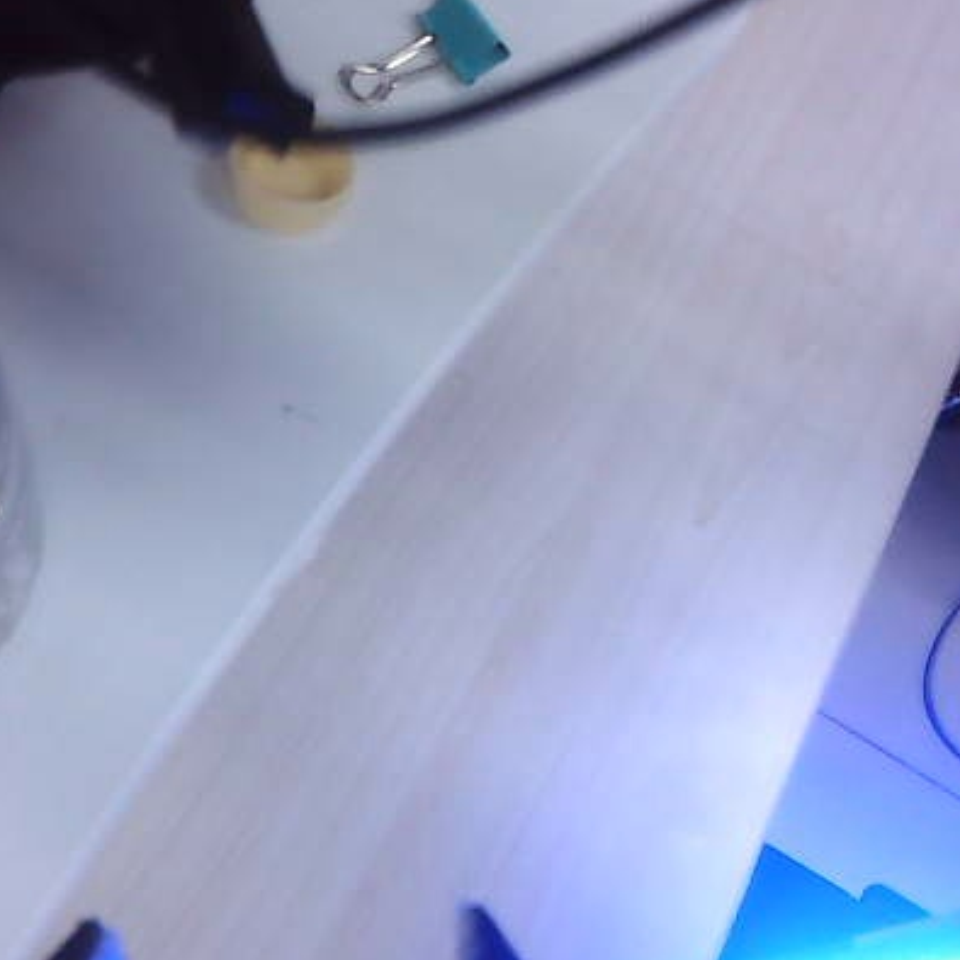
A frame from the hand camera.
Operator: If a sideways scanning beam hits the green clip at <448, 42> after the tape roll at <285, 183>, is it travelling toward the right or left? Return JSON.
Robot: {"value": "right"}
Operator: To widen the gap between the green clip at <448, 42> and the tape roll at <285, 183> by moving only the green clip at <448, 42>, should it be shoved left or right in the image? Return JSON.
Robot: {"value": "right"}
